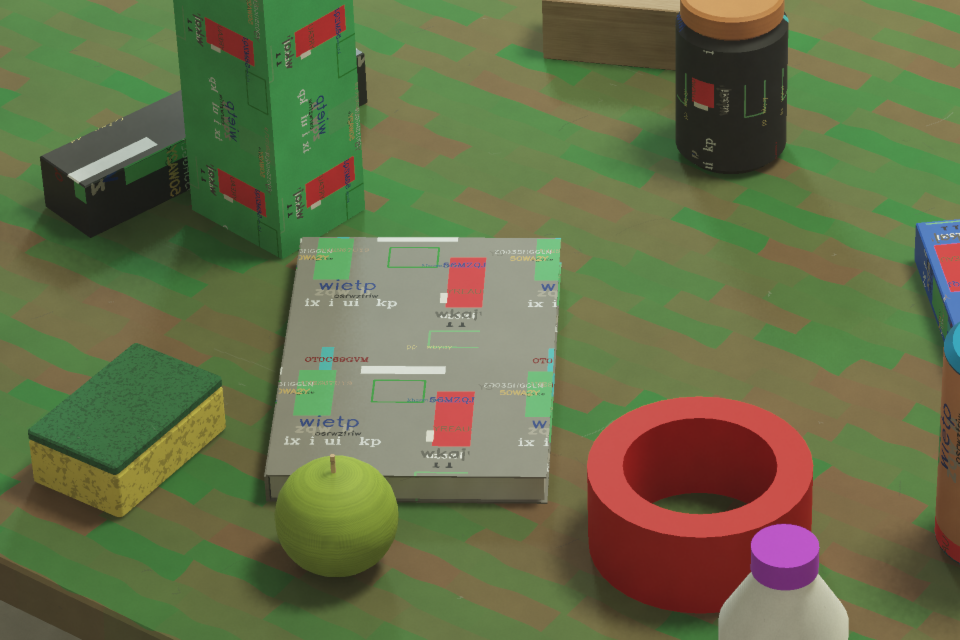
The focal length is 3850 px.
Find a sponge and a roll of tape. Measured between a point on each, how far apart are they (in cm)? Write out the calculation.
Sponge: at (127, 429), depth ≈ 195.4 cm
Roll of tape: at (684, 463), depth ≈ 194.2 cm
Difference in the image plane ≈ 28.2 cm
Depth difference = 195.4 - 194.2 = 1.2 cm
Distance = √(difference in the image plane² + depth difference²) = √(28.2² + 1.2²) = 28.2 cm
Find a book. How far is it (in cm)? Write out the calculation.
Position in the image: (422, 365)
Opposite edges: (281, 368), (554, 371)
Size in pixels = √((554 - 281)² + (371 - 368)²) = 273 px
Actual size ≈ 14.3 cm
Depth = focal length · actual size / size in pixels = 3850 · 14.3 / 273 = 201.7 cm
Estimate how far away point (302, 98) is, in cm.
208.5
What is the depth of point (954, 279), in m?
2.052
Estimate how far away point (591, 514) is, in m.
1.897
